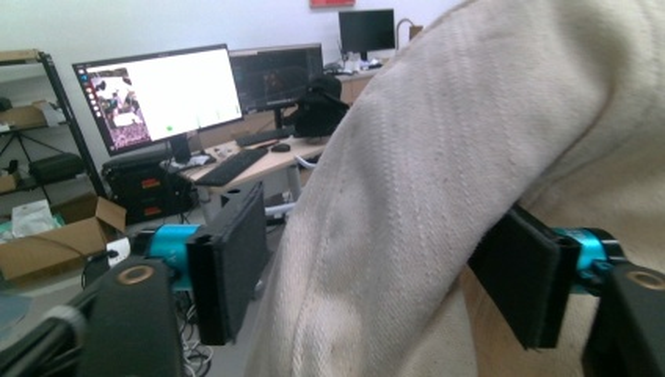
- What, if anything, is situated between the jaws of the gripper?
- A cream-coloured fabric is between the jaws of the gripper.
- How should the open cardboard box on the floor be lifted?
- From underneath, with both sides supported
- Work out how far pixel (46,159) is from the camera's viewpoint. (Unit: m)
- Approximately 2.33 m.
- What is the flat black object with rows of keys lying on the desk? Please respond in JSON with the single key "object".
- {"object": "keyboard"}
- Estimate the distance between the camera and the monitor at (160,95). (Unit: m)
- Approximately 1.45 m.
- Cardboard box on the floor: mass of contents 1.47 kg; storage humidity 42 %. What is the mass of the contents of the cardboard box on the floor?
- 1.47 kg
